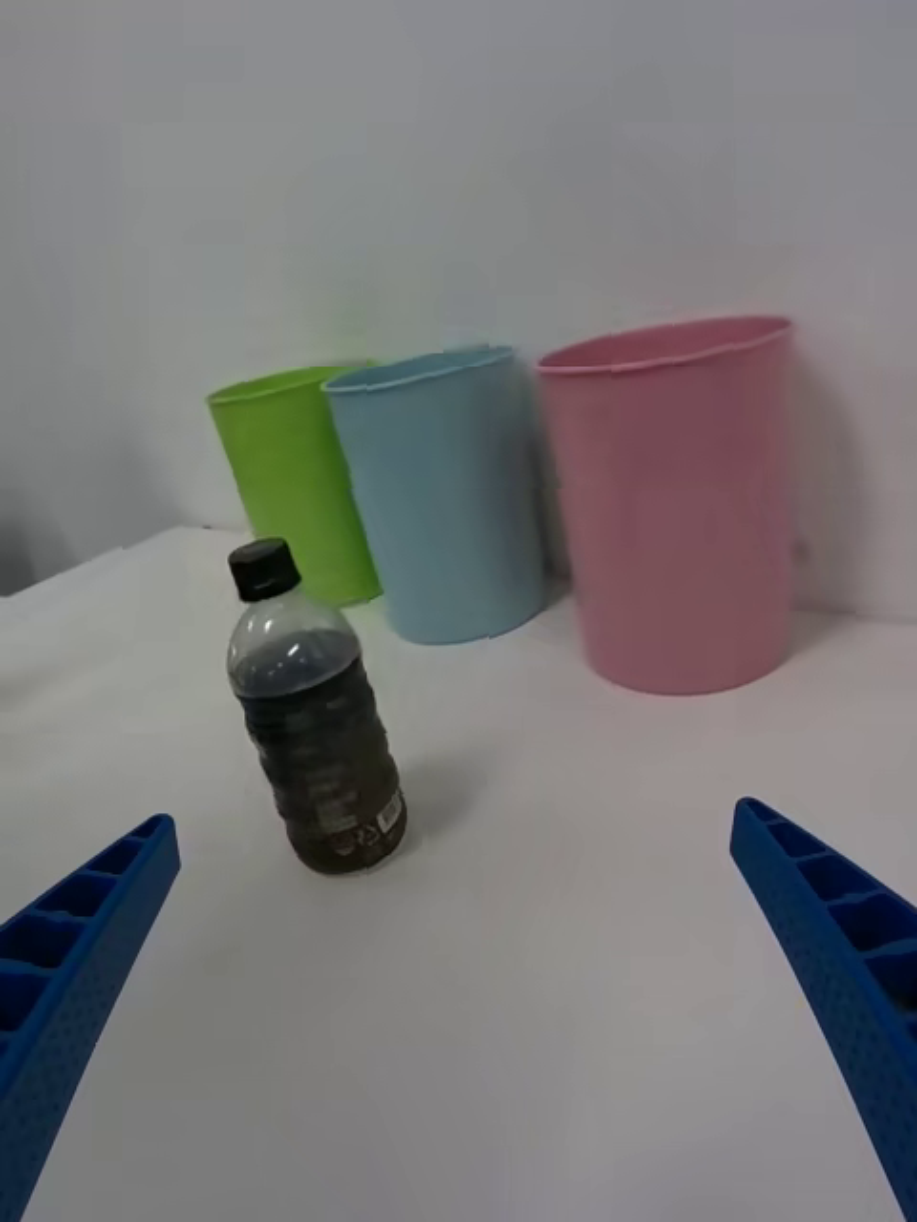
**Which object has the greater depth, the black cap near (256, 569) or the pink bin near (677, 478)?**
the pink bin

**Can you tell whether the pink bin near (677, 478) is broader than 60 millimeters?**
yes

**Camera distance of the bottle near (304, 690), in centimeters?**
36.2 centimeters

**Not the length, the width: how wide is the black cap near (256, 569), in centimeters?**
2.8 centimeters

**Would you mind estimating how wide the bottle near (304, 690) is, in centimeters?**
6.4 centimeters

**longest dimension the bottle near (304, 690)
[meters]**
0.183 meters

